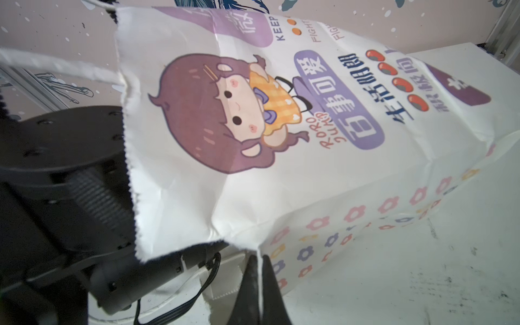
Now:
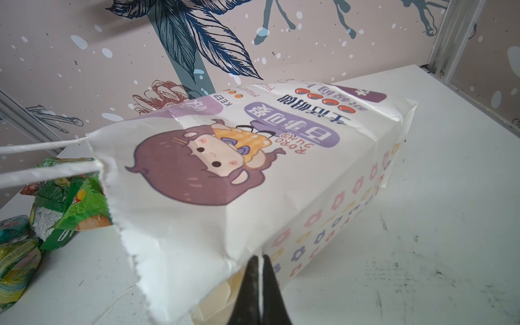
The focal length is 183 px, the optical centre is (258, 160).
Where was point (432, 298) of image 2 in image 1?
[497, 324]
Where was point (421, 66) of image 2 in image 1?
[478, 45]
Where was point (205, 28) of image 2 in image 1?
out of view
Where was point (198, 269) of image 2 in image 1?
moved
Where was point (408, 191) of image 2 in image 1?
[463, 194]
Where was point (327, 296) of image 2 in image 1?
[364, 307]
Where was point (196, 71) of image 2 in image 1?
hidden
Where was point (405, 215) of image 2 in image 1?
[459, 222]
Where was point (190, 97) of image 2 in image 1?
hidden
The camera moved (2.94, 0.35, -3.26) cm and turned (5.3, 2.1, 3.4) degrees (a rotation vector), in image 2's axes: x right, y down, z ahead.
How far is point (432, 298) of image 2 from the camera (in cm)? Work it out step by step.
Match in image 1: (497, 324)
Lens distortion: small, but non-square pixels can throw off triangulation
Depth ≈ 18.1 cm
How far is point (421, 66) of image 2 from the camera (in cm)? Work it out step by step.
Match in image 1: (478, 45)
Lens distortion: small, but non-square pixels can throw off triangulation
Depth ≈ 46.3 cm
